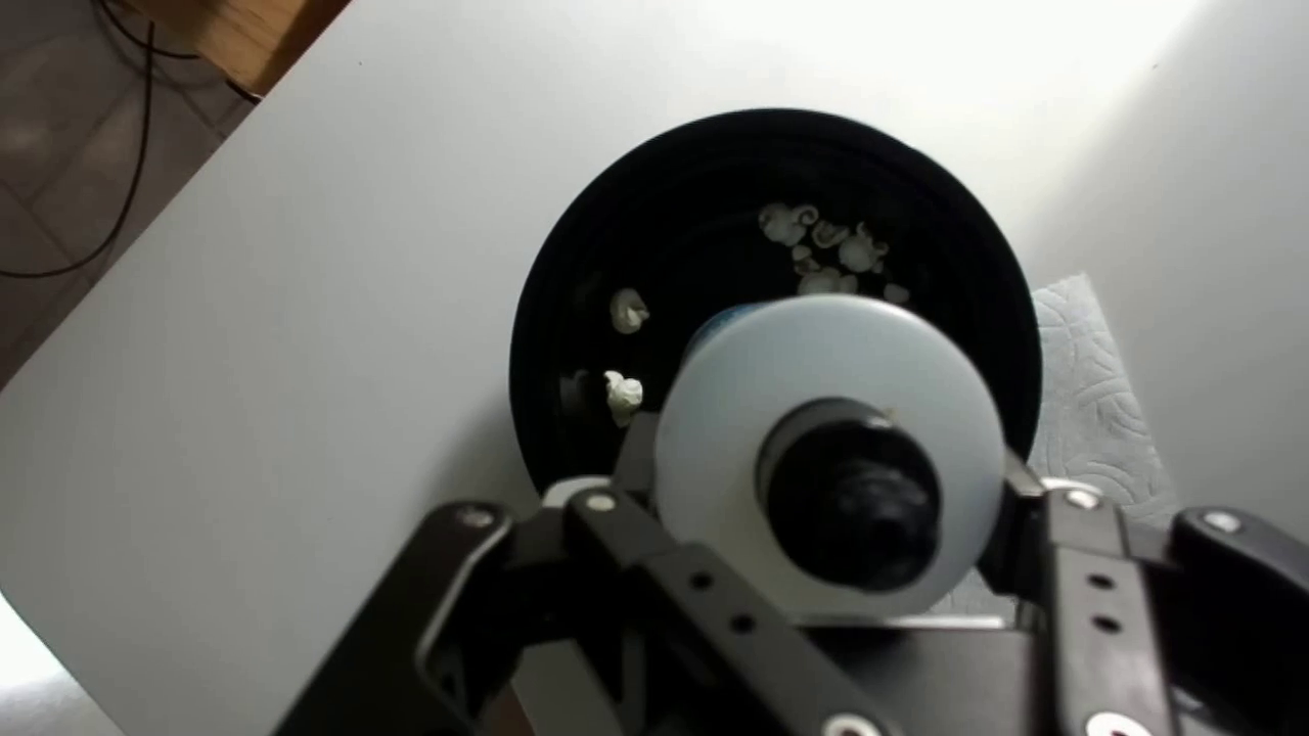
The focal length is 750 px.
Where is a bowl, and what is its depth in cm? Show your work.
Location: (666, 193)
Edge pixels: (518, 308), (1021, 272)
Size in pixels = sqrt((1021 - 518)**2 + (308 - 272)**2) = 504 px
Physical size ~ 17.1 cm
Depth = focal length * physical size / size in pixels = 750 * 17.1 / 504 = 25.4 cm
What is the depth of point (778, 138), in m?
0.258
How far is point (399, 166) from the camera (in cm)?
32.3
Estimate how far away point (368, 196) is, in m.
0.326
